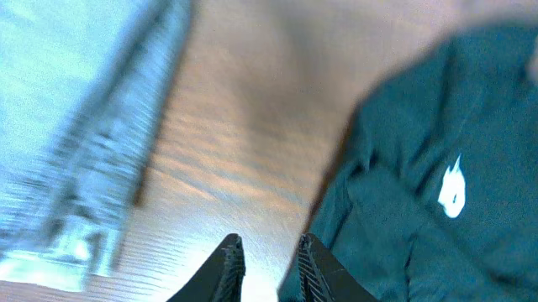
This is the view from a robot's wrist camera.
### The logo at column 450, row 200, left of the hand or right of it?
Right

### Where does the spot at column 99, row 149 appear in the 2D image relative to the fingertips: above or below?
Above

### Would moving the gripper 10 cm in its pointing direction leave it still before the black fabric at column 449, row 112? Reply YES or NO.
YES

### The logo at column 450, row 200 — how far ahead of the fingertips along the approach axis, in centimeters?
13.7 cm

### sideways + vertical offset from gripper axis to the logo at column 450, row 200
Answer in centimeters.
Right: 16.8 cm, down: 8.0 cm

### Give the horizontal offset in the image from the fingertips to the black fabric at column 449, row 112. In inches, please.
Right: 6.7 in

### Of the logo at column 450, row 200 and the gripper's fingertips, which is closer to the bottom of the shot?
The gripper's fingertips

